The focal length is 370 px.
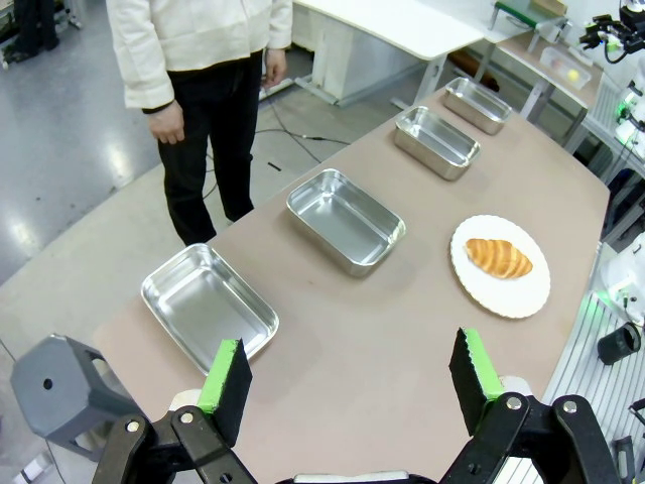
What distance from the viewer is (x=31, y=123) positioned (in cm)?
190.3

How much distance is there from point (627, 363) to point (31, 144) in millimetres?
3120

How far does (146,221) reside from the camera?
163.3 centimetres

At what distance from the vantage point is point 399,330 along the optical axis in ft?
1.809

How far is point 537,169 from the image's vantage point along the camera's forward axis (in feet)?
2.739

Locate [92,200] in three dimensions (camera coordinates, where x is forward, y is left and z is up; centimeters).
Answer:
(165.1, 121.1, 24.8)

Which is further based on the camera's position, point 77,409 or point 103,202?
point 103,202

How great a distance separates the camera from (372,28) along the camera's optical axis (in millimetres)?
1160

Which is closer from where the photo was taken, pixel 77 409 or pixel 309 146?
pixel 77 409

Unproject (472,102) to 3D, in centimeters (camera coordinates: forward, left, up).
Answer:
(94.2, -43.4, 42.0)

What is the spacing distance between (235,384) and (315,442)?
38.9 centimetres

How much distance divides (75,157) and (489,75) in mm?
3119

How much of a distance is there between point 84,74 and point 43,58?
82.9 cm

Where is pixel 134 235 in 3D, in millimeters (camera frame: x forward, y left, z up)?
(1583, 892, 57)

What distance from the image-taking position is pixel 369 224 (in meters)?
0.635

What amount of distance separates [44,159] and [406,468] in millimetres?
2408

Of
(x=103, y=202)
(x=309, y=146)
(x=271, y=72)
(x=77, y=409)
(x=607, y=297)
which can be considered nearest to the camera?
(x=77, y=409)

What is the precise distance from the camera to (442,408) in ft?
1.602

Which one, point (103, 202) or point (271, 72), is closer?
point (271, 72)

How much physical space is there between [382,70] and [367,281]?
2219 mm

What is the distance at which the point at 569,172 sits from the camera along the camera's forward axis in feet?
2.821

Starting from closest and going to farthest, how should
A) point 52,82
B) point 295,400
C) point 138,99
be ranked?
point 295,400, point 138,99, point 52,82

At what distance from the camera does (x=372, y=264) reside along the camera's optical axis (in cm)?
55.2
